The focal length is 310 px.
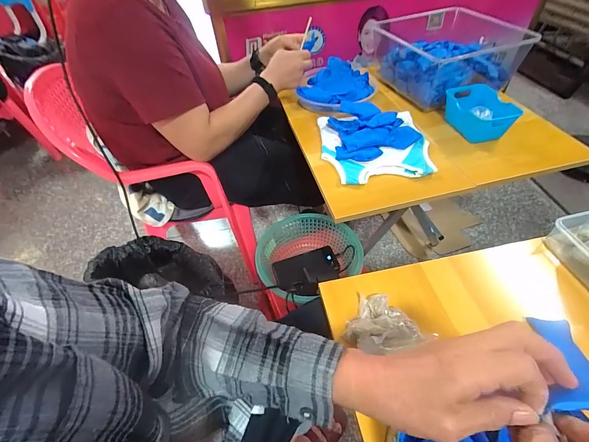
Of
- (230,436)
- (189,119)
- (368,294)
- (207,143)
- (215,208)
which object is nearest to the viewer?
(230,436)

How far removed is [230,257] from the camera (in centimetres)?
115.5

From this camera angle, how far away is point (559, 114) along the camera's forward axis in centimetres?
159.7

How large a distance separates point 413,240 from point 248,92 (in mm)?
812

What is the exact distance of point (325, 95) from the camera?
87.7cm

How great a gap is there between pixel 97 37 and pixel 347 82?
610mm

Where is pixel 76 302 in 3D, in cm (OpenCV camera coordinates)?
(-16.9, 6.3, 23.7)

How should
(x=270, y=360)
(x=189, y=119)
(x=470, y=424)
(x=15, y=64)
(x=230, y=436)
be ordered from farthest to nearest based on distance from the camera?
(x=15, y=64), (x=189, y=119), (x=230, y=436), (x=270, y=360), (x=470, y=424)

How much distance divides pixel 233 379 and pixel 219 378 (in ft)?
0.042

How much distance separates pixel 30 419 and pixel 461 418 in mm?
269

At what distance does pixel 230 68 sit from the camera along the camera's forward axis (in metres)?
0.916

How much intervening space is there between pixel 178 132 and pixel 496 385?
680mm

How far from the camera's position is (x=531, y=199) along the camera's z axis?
1248 millimetres

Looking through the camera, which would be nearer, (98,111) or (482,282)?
(482,282)

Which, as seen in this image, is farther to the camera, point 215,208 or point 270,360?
point 215,208

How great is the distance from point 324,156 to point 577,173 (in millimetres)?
1255

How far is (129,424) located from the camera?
22.1cm

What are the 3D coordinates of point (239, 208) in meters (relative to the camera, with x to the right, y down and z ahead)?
(-0.165, -0.036, 0.918)

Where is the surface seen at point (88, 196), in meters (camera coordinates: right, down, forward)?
(-0.995, -0.119, 1.487)

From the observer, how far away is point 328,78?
35.62 inches

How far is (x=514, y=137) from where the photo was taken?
2.228 feet

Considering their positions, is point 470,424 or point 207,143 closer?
point 470,424

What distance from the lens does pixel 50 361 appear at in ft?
0.595
